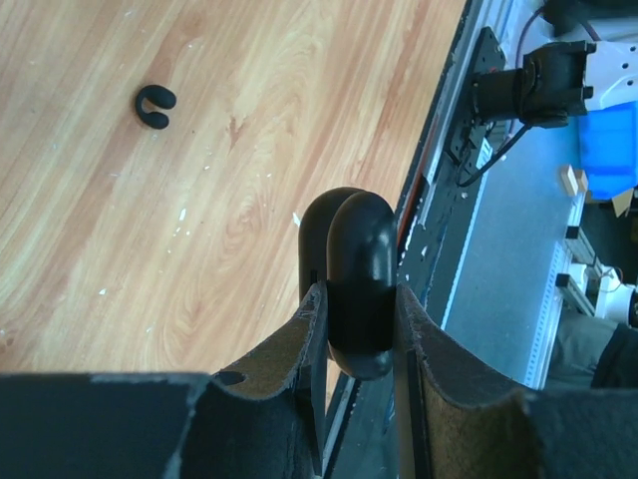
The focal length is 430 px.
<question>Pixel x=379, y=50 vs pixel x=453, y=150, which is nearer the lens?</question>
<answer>Pixel x=379, y=50</answer>
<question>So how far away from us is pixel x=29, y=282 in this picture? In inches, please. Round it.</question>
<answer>~10 inches</answer>
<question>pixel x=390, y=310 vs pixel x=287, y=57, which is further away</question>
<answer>Pixel x=287, y=57</answer>
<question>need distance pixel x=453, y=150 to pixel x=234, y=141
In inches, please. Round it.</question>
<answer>~12 inches</answer>
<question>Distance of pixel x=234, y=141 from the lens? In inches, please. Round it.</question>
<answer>~13 inches</answer>
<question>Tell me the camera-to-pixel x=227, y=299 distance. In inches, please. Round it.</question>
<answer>~13 inches</answer>
